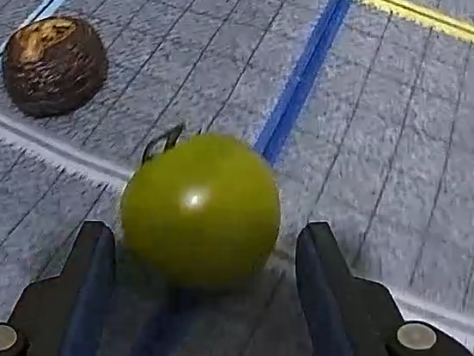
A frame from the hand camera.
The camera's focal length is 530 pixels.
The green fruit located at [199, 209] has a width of 3.5 centimetres.
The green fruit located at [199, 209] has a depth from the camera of 10.9 centimetres.
